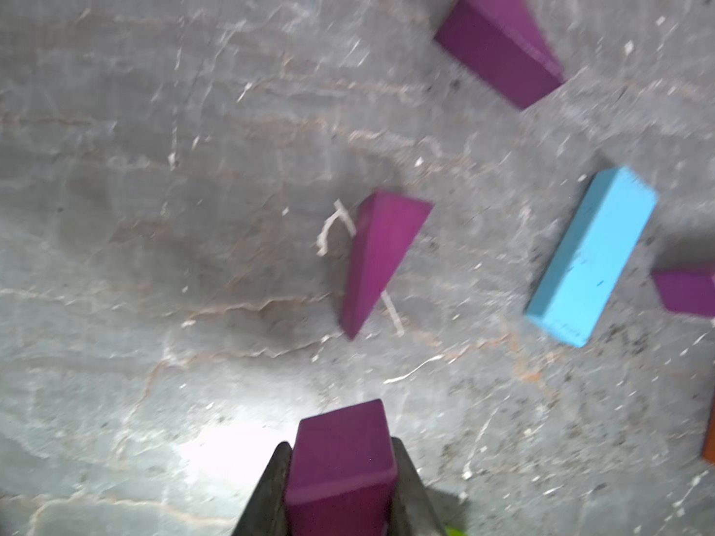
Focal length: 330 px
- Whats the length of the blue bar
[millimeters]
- 89mm
